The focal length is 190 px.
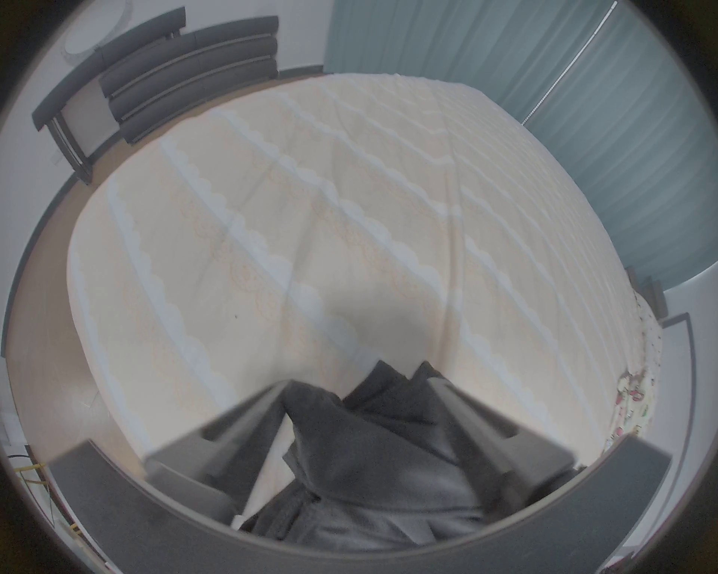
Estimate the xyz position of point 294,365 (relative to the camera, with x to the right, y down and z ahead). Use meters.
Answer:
(-0.037, 0.046, 0.107)

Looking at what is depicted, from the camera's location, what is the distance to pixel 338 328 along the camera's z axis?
0.120m

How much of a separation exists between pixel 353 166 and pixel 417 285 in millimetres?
132

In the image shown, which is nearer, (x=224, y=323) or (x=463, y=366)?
(x=224, y=323)

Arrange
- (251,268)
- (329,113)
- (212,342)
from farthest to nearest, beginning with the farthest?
1. (329,113)
2. (251,268)
3. (212,342)

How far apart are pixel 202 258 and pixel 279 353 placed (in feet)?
0.284

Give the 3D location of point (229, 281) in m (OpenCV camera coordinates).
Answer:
(-0.084, -0.003, 0.113)

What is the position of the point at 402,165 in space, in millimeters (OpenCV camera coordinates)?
(50, -134, 191)

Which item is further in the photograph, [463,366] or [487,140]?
[487,140]

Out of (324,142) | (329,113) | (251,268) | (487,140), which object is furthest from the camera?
(487,140)

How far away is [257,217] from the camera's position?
0.434 ft

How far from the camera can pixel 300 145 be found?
170 mm

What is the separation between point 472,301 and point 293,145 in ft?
0.747

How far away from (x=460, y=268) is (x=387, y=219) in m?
0.075

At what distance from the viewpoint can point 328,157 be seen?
0.559 ft

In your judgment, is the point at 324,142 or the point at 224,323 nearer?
the point at 224,323

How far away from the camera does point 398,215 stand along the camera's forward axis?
162mm

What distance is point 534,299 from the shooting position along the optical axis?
0.171 meters

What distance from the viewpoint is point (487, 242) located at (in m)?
0.177

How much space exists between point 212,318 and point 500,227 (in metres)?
0.289

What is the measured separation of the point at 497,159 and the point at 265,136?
382 millimetres

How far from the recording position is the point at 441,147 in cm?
22.2

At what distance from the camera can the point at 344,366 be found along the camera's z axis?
0.113 m
